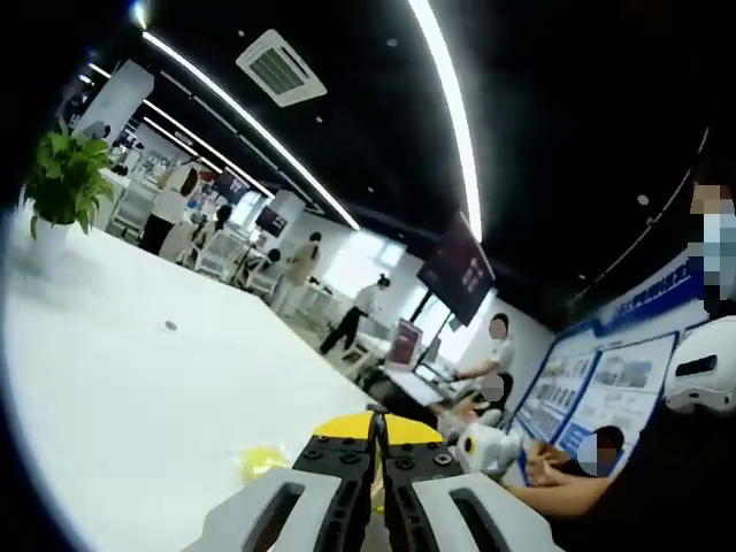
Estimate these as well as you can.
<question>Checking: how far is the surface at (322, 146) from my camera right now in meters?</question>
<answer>3.24 metres.</answer>
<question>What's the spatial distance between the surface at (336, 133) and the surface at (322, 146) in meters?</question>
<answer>0.57 metres.</answer>
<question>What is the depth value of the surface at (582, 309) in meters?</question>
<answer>2.92 metres.</answer>
